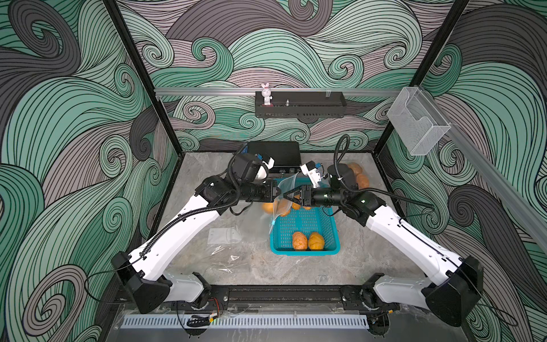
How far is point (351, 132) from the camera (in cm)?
116.8
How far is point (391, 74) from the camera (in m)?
0.927
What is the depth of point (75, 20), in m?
0.606
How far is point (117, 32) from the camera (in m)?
0.772
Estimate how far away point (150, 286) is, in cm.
38.8
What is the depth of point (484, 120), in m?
0.652
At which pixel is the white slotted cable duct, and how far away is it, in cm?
(194, 320), 73.2 cm
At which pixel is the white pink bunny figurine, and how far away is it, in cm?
(266, 92), 90.5 cm
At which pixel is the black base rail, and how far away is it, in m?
(218, 294), 0.761 m
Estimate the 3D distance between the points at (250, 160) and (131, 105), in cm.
67.8
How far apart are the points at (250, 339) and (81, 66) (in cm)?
100.4
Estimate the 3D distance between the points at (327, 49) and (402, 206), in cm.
83.1
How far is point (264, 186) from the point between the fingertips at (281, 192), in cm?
10.7
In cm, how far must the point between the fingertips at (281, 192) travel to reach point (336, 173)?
20.6
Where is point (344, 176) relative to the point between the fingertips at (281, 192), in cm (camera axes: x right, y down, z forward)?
15.7, -6.0, -13.8
